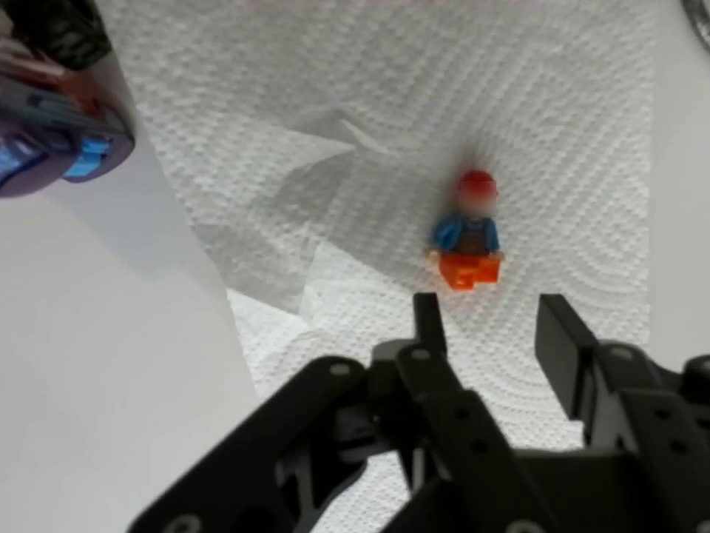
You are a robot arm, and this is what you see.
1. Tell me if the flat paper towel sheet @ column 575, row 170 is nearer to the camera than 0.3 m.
yep
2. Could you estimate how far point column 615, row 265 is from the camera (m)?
approximately 0.194 m
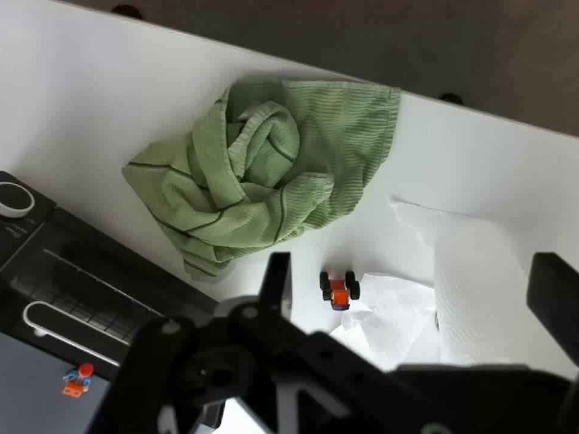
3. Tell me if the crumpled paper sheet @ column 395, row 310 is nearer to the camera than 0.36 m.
nope
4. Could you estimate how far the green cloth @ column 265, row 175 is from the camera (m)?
approximately 0.569 m
